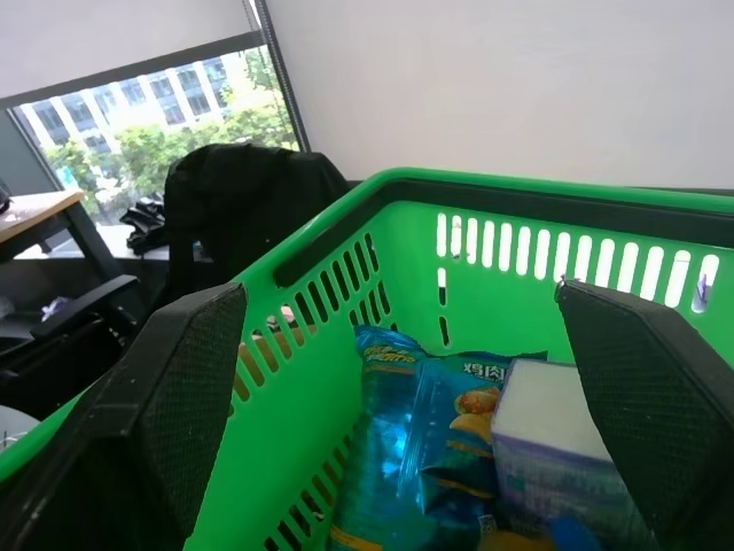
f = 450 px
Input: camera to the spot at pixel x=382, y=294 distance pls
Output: around 34.5 cm
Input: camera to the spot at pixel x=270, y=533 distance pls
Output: around 26.0 cm
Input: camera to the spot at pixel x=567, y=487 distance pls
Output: around 21.2 cm
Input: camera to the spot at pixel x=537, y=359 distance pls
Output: around 26.7 cm
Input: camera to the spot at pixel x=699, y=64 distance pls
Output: around 52.9 cm
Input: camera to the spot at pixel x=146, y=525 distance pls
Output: around 6.4 cm
